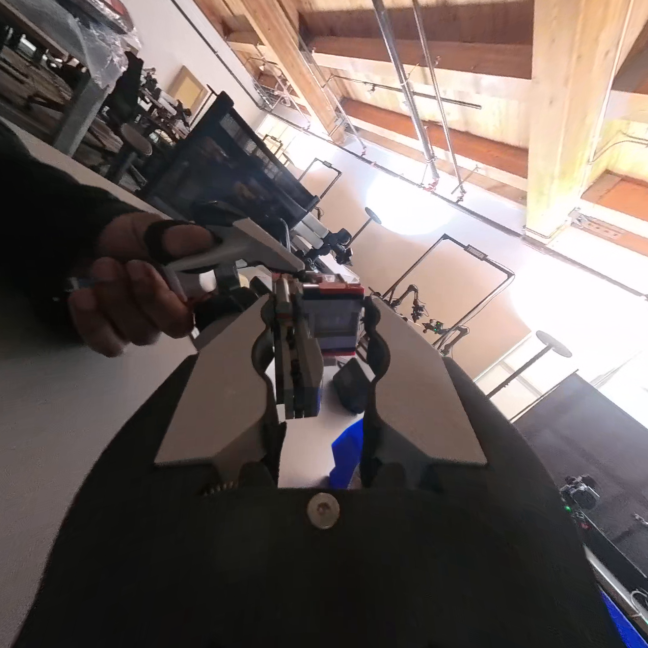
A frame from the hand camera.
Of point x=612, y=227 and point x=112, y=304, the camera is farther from point x=612, y=227.
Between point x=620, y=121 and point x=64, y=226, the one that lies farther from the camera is point x=620, y=121.
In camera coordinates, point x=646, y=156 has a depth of 2.44 metres.
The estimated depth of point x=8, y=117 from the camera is 1.52 metres.
